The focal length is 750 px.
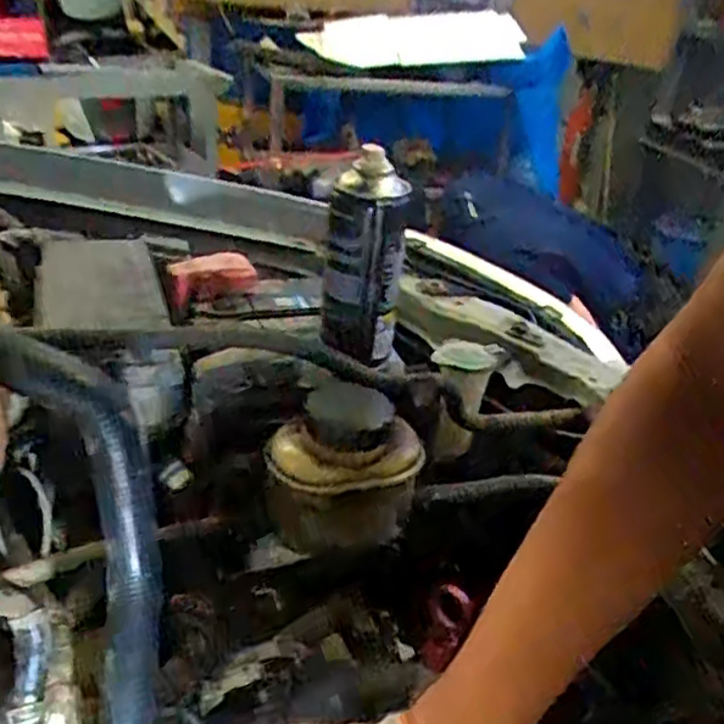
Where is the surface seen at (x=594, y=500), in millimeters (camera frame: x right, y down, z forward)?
(129, 77, 415)

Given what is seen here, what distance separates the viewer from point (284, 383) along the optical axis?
2.017 feet

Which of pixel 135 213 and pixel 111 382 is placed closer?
pixel 111 382

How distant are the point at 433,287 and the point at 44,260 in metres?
0.408

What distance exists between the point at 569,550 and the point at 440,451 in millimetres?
307

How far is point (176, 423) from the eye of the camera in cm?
61.0

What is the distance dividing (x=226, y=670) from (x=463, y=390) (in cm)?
32.4

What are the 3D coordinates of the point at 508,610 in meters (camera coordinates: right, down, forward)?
(0.079, 0.134, 0.404)

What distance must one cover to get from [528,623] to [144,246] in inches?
21.74

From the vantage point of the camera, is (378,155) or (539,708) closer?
(539,708)

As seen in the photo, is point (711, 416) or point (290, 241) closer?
point (711, 416)

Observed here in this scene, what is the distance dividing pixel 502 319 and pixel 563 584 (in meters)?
0.437

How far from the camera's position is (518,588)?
40.9 cm

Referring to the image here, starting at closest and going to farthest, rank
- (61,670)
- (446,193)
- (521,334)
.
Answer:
1. (61,670)
2. (521,334)
3. (446,193)

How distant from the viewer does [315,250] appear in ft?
2.952

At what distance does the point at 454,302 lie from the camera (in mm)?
830

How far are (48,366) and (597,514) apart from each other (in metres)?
0.381

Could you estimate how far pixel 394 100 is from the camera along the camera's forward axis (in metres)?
2.607

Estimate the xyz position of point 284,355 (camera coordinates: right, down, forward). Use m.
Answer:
(-0.064, -0.006, 0.620)

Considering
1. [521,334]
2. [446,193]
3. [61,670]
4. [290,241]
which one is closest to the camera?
[61,670]

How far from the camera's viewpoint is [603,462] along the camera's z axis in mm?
423

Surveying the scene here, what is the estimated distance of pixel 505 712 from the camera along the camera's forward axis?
37.3 cm

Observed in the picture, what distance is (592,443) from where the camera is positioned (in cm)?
43.2
